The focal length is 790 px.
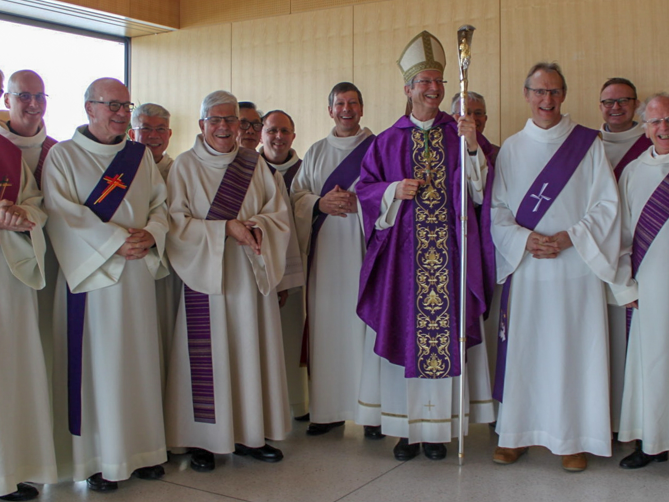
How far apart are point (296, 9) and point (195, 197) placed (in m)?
3.72

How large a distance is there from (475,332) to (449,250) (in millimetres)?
436

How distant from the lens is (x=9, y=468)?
334 centimetres

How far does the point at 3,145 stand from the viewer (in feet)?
11.4

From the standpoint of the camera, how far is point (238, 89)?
7.51m

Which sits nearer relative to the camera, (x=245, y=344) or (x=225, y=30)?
(x=245, y=344)

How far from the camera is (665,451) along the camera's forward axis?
3736 millimetres

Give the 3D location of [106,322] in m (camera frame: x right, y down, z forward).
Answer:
(-1.01, 0.31, 3.56)

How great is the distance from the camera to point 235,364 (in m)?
3.93

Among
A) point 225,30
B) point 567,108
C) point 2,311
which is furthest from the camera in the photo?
point 225,30

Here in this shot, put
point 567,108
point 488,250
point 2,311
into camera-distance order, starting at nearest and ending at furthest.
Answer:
point 2,311, point 488,250, point 567,108

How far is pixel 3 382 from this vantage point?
3.36 m

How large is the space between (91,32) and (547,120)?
17.1 ft

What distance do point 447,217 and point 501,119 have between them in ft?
7.90

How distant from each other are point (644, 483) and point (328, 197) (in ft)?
6.91

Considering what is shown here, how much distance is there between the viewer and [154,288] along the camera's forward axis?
3.79 m

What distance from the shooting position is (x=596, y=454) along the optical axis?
12.2ft

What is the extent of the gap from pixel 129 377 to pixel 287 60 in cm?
425

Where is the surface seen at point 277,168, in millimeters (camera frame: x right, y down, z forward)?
(-351, -512, 4904)

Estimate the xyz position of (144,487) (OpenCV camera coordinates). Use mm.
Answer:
(-862, 1075, 3636)

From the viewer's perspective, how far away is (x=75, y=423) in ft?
11.7

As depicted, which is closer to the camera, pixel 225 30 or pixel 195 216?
pixel 195 216
